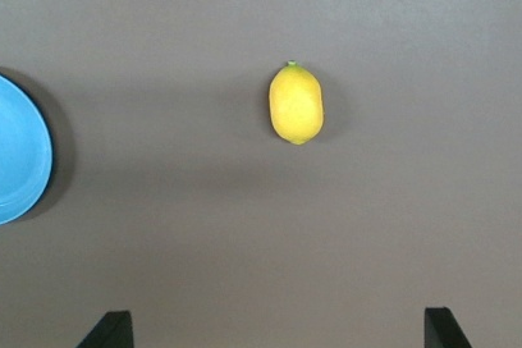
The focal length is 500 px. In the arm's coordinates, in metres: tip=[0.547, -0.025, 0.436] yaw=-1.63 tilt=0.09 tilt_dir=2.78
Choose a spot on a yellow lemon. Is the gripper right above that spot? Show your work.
Yellow lemon: at (297, 106)
Where the gripper would land: (308, 120)
Gap right in the picture ≈ -0.011 m
Gap up in the picture ≈ 0.016 m
Picture right, in the arm's axes = (cos(yaw), sin(yaw)) = (cos(-1.63), sin(-1.63)) = (-0.059, -0.998)
Picture up, in the arm's axes = (-sin(yaw), cos(yaw)) = (0.998, -0.059)
Move = gap right × picture right + gap up × picture up = -0.011 × (-0.059, -0.998) + 0.016 × (0.998, -0.059) = (0.017, 0.010) m
New position = tip + move = (0.547, -0.025) + (0.017, 0.010) = (0.564, -0.015) m
Length of the move = √(0.017² + 0.010²) = 0.01972 m
Lined up (within 0.02 m)? 0.01972 < 0.02, so yes
